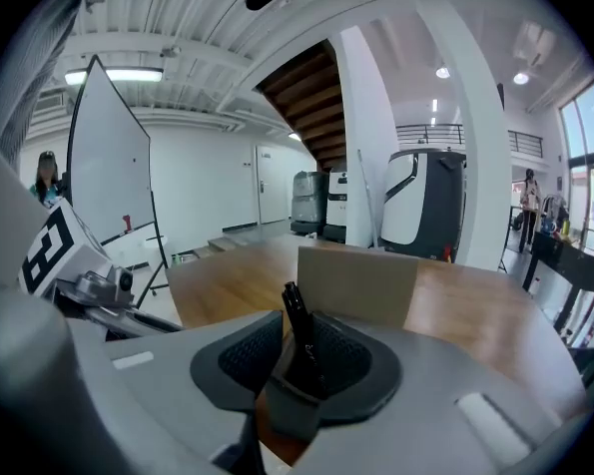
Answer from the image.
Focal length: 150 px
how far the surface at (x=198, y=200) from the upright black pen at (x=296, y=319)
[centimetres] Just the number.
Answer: 348.2
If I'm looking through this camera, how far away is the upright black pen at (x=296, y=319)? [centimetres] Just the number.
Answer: 10.2
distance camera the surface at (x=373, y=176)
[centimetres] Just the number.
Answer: 112.2
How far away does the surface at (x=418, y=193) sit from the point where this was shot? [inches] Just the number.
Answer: 35.9
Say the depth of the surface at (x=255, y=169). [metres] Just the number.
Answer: 3.436
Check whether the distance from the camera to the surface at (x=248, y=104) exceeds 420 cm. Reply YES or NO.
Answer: NO
